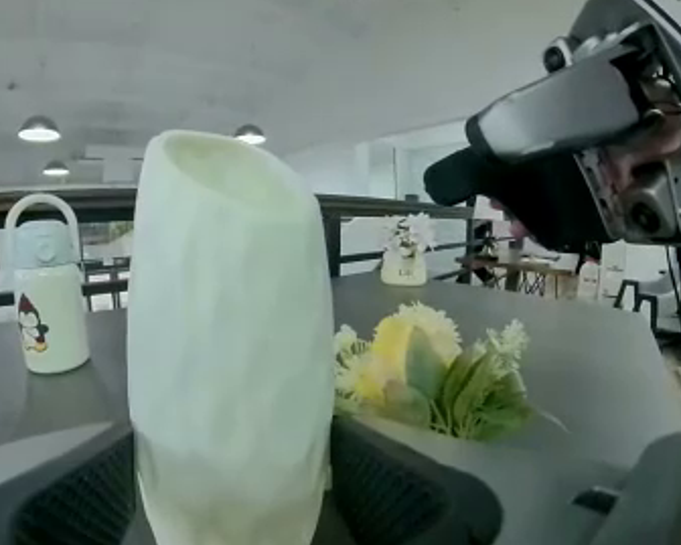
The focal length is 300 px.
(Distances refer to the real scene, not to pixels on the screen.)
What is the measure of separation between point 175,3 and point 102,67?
1526 millimetres

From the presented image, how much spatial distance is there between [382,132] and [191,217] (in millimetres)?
4655

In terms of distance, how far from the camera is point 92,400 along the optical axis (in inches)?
8.61

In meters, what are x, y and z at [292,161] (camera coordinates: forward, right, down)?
(5.601, -0.826, -2.118)

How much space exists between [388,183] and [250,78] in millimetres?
3093

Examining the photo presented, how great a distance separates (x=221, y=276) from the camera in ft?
0.207

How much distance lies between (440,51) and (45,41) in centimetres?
480.6

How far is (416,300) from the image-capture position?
0.707m

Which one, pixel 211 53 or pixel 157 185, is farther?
pixel 211 53

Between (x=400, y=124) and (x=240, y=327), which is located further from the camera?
(x=400, y=124)

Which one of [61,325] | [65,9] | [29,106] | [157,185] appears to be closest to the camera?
[157,185]

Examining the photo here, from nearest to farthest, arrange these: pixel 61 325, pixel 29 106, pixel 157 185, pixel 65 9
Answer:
pixel 157 185 < pixel 61 325 < pixel 65 9 < pixel 29 106

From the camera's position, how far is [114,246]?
215.88 inches

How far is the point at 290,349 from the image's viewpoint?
0.238ft

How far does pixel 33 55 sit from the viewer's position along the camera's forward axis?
1986mm

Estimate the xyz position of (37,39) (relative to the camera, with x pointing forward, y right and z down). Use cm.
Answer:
(182.1, -317.5, -278.8)

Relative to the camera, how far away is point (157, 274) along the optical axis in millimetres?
61

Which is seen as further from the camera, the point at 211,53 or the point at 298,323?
the point at 211,53

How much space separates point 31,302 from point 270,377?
33.9 centimetres

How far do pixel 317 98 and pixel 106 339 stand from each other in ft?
17.004

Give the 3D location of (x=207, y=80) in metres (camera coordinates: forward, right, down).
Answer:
(3.870, -1.827, -2.968)

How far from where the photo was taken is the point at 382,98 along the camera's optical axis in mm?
4071

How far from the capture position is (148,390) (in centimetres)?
6.5
